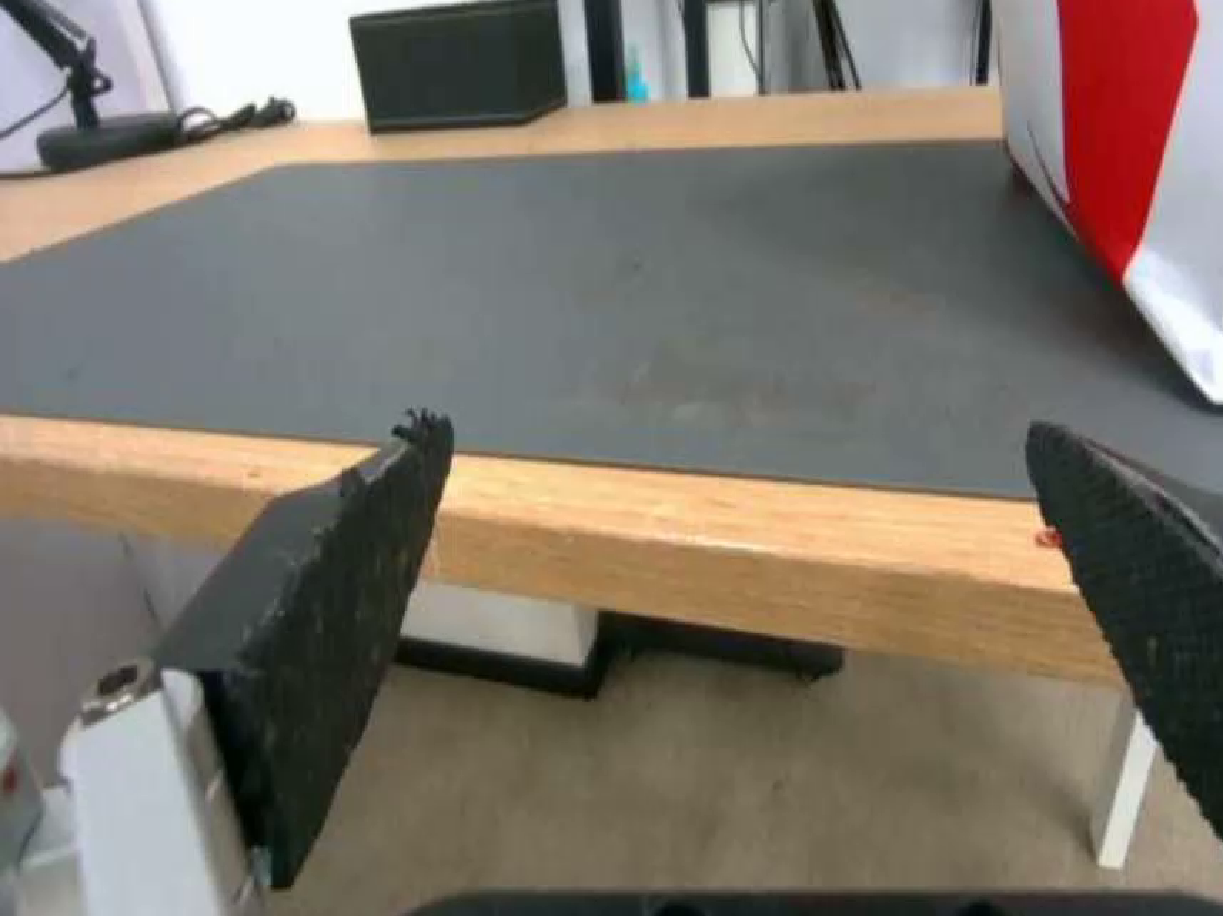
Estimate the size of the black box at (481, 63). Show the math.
Real span: about 22.5 cm
Edge pixels: (360, 77), (561, 55)
Span in pixels = sqrt((561 - 360)^2 + (77 - 55)^2) = 202 px
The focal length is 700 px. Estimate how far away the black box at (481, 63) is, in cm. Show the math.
Distance = focal length * real span / span in pixels = 700 * 22.5 / 202 = 78.0 cm
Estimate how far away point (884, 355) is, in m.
0.285
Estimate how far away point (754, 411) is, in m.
0.263
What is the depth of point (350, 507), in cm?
9.5
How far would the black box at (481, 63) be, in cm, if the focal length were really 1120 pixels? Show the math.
Distance = focal length * real span / span in pixels = 1120 * 22.5 / 202 = 124.8 cm
